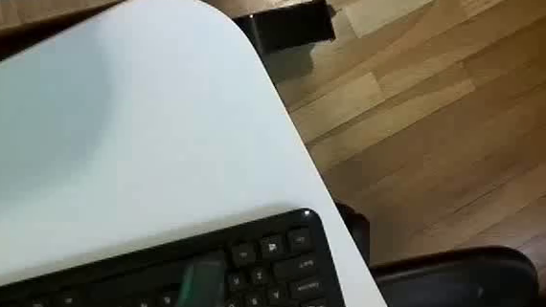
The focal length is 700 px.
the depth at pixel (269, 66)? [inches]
51.4
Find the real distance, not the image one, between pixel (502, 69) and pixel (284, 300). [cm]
95.8
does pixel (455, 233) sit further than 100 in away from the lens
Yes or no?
no
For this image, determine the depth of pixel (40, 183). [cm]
56.0
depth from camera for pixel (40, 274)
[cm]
55.6
